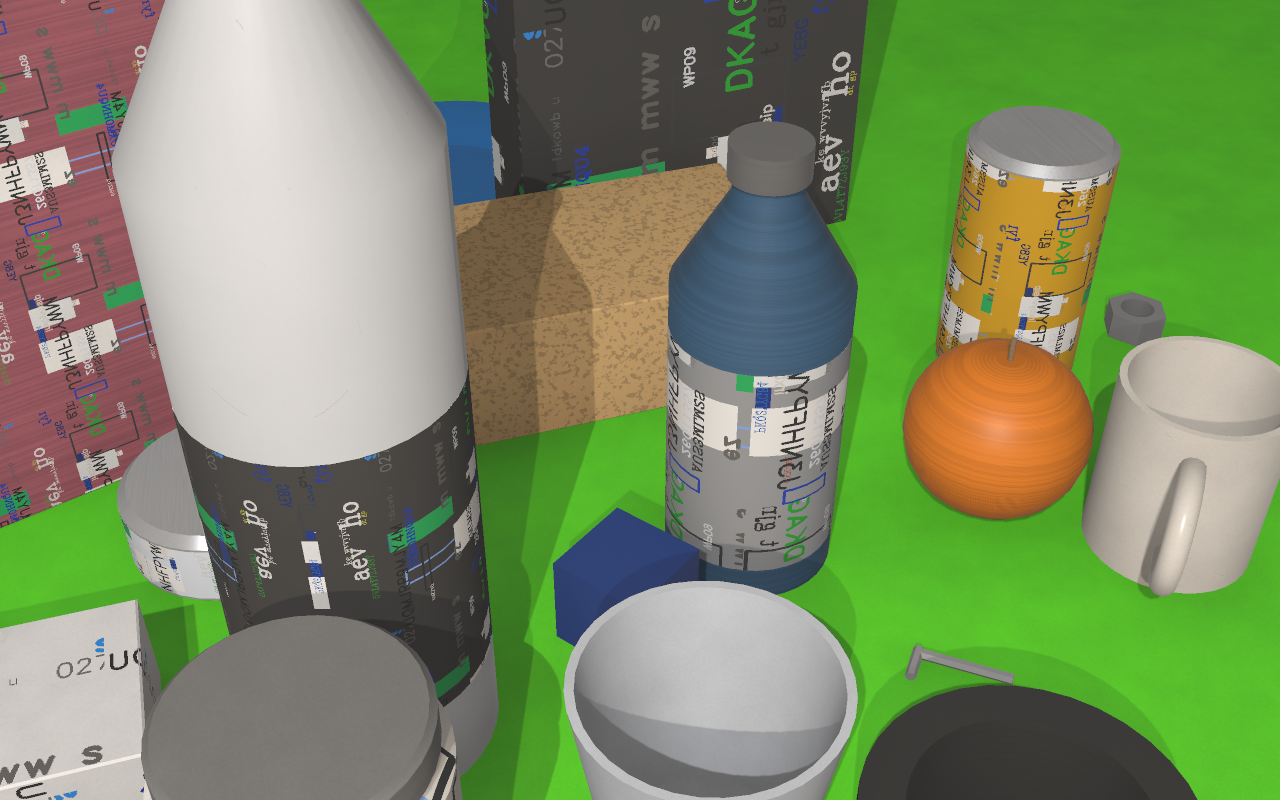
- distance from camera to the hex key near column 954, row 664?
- The hex key near column 954, row 664 is at a depth of 536 millimeters.
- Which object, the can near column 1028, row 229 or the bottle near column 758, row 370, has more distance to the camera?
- When the can near column 1028, row 229 and the bottle near column 758, row 370 are compared by camera distance, the farther is the can.
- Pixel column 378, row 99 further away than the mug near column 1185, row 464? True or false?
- false
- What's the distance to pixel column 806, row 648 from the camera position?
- Pixel column 806, row 648 has a depth from the camera of 447 millimeters.
